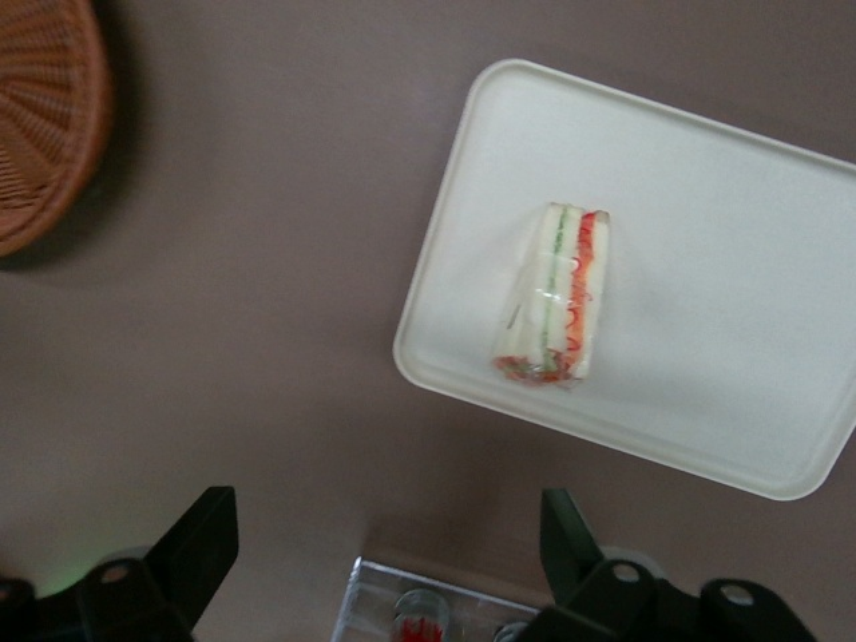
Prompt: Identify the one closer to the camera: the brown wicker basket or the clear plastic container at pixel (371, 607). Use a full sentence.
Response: Between the brown wicker basket and the clear plastic container at pixel (371, 607), the one closer to the camera is the brown wicker basket.

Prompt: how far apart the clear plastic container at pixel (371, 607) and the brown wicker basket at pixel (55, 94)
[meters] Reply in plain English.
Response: Straight-line distance, the clear plastic container at pixel (371, 607) to the brown wicker basket at pixel (55, 94): 0.523 m.

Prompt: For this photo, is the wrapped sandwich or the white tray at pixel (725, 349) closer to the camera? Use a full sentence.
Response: Comparing the wrapped sandwich with the white tray at pixel (725, 349), the nearer to the camera is the wrapped sandwich.

